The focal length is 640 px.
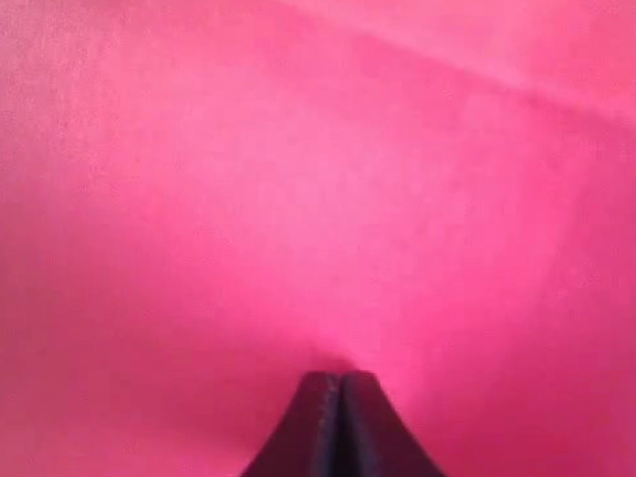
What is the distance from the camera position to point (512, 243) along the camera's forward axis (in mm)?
112

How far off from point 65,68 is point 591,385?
4.23 inches

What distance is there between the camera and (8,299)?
0.12 meters

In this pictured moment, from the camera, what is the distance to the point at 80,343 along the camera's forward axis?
121 mm

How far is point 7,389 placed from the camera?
0.12 m

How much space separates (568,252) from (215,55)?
7.0 cm

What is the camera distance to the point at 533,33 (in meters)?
0.11

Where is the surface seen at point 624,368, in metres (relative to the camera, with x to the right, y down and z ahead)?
(0.054, 0.023, 0.112)

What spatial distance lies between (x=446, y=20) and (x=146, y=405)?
0.09 meters

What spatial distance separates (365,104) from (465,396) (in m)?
0.06

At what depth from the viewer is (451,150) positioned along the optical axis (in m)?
0.11

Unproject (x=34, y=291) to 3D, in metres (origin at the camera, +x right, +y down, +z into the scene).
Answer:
(-0.052, 0.010, 0.121)

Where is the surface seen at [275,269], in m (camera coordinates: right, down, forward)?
(-0.008, 0.006, 0.116)

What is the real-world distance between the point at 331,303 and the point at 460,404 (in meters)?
0.03

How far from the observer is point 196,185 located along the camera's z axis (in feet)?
0.38

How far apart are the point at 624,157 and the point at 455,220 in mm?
30

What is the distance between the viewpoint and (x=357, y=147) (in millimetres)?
112

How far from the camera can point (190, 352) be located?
120mm
